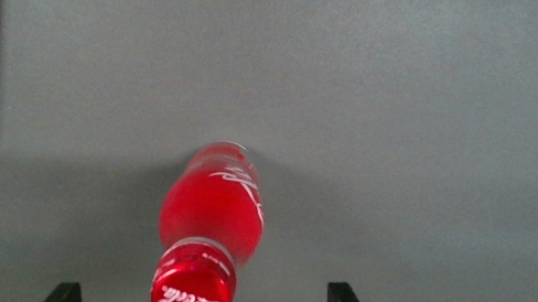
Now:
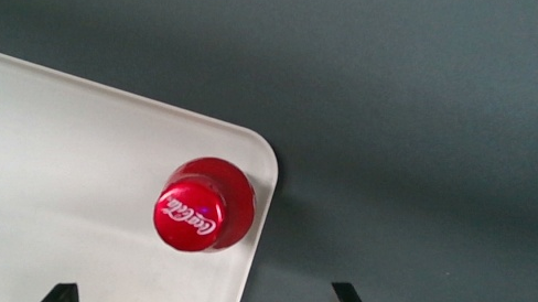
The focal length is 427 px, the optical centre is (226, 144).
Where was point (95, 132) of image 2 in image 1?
out of view
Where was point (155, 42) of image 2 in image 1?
out of view
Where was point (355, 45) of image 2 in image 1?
out of view
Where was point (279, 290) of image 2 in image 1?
out of view
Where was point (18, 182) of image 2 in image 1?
out of view
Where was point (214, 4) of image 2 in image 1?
out of view
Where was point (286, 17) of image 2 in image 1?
out of view
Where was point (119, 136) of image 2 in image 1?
out of view
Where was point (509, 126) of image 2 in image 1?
out of view
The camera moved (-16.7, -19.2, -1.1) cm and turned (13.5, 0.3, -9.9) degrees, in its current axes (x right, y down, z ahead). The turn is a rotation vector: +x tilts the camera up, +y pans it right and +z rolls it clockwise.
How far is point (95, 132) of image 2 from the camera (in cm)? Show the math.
In image 1: out of view, so can't triangulate
Depth: about 34.9 cm
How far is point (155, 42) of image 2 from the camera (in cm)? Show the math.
In image 1: out of view, so can't triangulate
Depth: about 35.5 cm
